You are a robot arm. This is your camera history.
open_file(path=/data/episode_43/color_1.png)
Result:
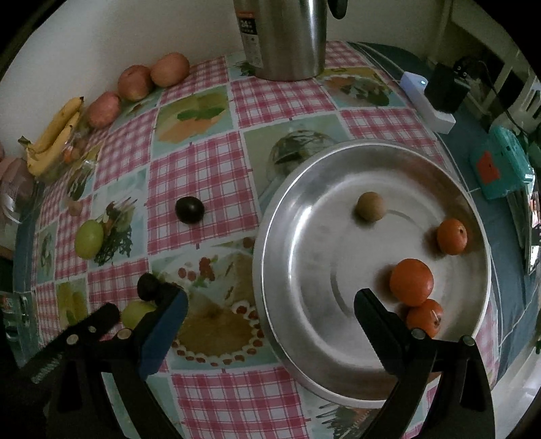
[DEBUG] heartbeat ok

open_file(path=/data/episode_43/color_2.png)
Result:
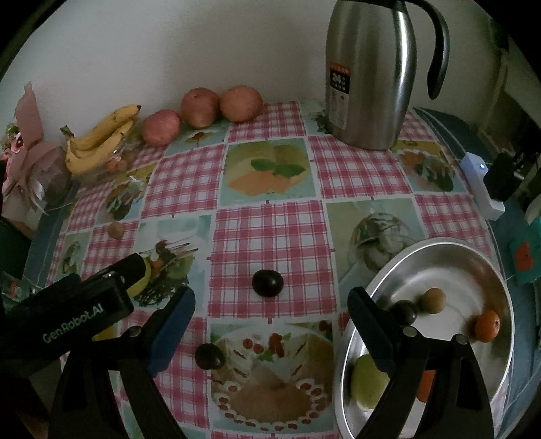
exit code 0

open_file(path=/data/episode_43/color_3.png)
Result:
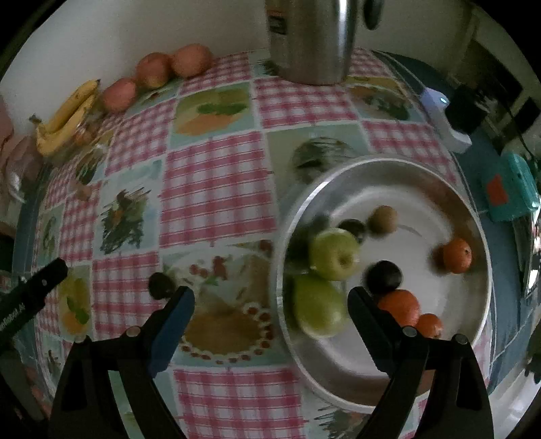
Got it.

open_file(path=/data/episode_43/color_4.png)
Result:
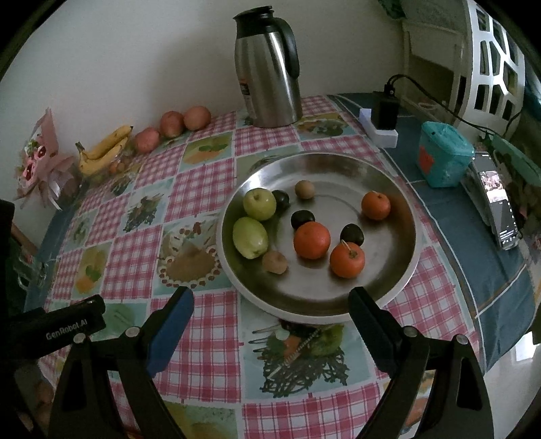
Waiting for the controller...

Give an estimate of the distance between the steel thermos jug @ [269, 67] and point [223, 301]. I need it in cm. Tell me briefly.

Roughly 40.2 cm.

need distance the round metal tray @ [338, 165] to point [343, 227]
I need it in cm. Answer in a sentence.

That's roughly 9.6 cm.

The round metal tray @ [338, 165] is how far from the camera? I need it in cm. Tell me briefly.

Roughly 27.6 cm.

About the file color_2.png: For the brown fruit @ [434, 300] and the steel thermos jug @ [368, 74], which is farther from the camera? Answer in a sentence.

The steel thermos jug is the more distant one.

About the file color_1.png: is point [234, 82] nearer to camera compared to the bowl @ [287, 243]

No

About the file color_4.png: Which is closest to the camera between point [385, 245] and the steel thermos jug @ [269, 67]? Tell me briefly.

Closer: point [385, 245]

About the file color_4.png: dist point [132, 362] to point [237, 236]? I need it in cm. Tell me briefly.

Approximately 18.0 cm.

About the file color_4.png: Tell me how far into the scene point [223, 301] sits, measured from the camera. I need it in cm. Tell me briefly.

Estimated at 21.7 cm.

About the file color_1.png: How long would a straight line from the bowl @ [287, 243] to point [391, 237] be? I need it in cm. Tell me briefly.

~9.9 cm

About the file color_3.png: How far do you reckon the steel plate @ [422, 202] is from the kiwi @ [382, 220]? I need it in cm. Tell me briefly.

6.8 cm or so.

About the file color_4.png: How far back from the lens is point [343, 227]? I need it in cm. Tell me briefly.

About 24.1 cm from the camera.

